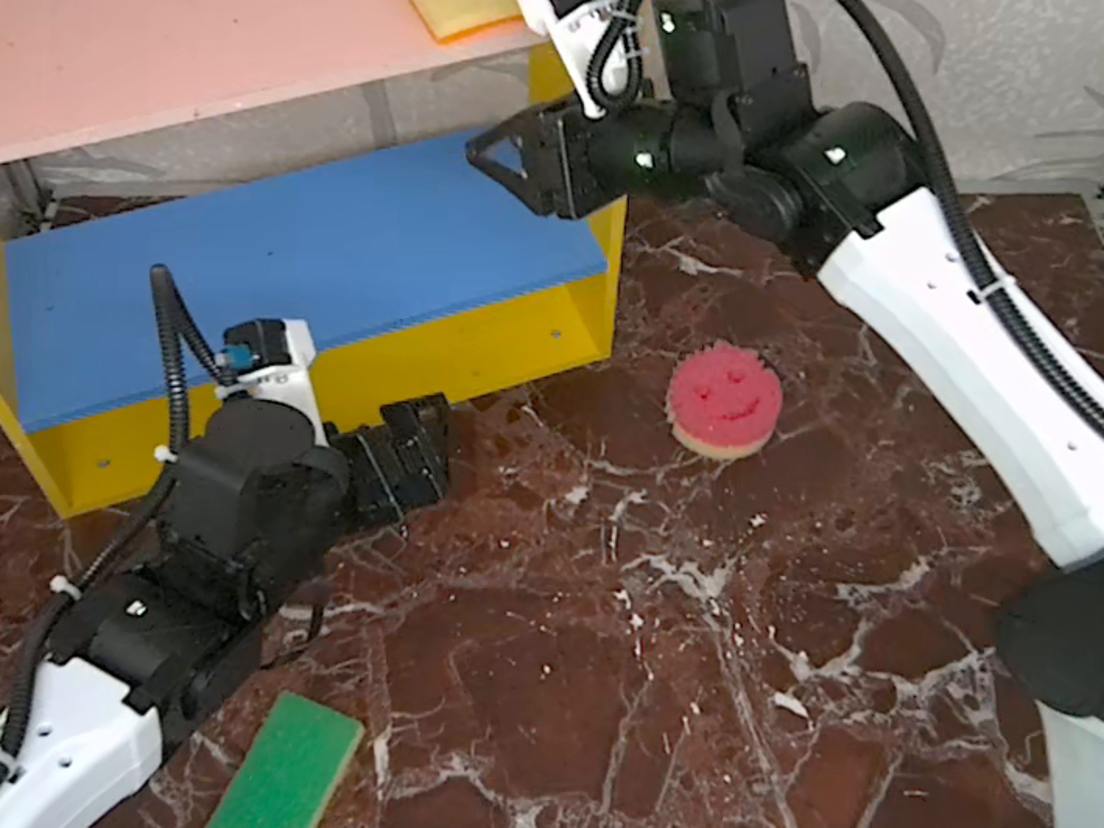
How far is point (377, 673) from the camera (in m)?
0.903
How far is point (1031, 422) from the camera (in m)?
0.515
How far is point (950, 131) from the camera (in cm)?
123.7
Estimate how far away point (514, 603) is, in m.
0.942
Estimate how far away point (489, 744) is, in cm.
87.0
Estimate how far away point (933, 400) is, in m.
1.072
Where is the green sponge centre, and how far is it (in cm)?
(267, 813), 81.9 cm
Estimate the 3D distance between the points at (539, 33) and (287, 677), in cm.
54.1
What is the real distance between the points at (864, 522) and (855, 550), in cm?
2.9
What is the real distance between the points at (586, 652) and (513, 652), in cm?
5.8
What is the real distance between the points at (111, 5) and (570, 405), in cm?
52.5
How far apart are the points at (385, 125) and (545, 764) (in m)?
0.659
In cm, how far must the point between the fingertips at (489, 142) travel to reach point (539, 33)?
10.1
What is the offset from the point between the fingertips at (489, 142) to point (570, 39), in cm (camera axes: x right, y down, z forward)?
5.0, -5.0, -8.5
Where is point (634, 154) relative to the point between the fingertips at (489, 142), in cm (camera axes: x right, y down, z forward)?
8.7, 2.0, -10.0
